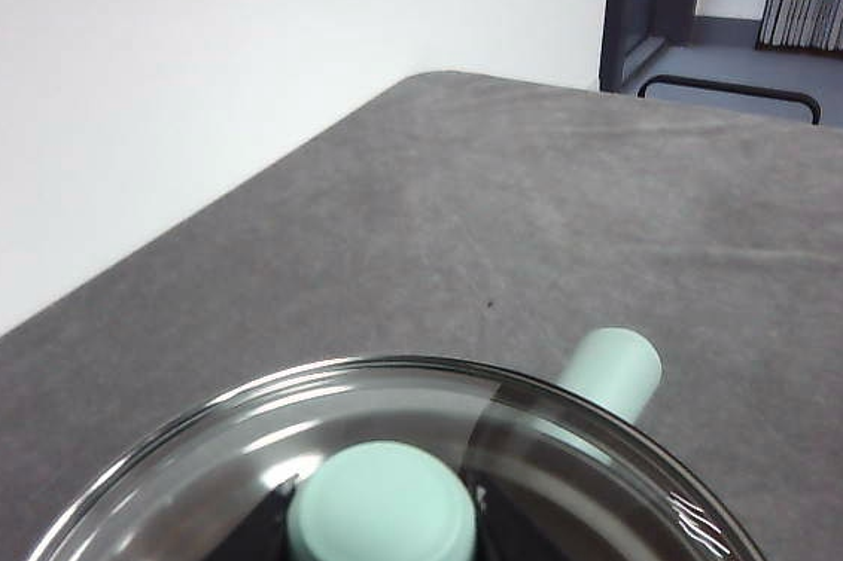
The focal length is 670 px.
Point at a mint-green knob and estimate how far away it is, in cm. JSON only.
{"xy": [382, 537], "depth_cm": 10.2}
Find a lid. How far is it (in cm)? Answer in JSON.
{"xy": [617, 503], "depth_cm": 16.3}
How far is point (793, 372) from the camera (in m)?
0.393
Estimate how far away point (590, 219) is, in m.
0.532
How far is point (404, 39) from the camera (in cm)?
76.7
